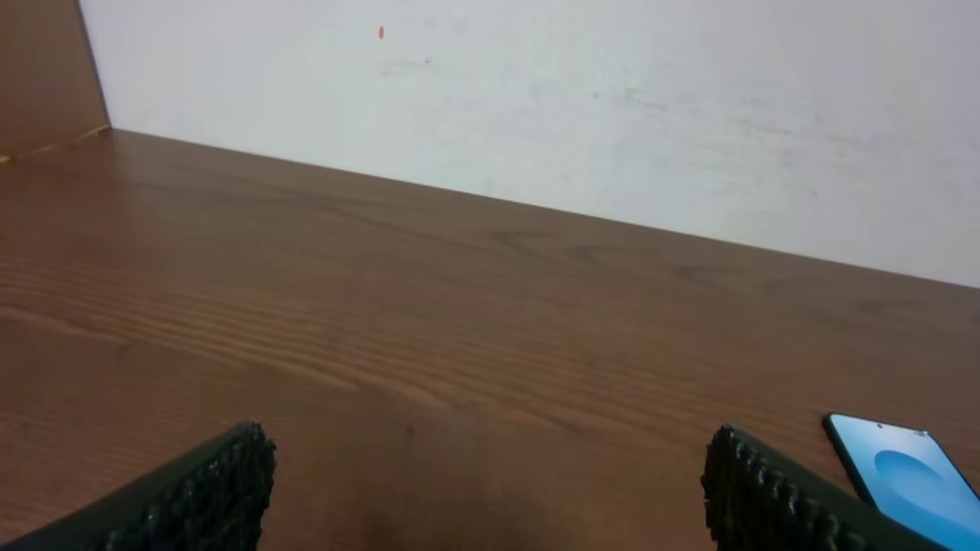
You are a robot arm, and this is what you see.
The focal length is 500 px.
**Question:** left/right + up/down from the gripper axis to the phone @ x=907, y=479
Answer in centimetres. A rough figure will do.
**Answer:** right 26 centimetres; down 18 centimetres

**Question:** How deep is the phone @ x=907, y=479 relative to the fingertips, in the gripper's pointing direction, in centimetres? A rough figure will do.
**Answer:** roughly 15 centimetres

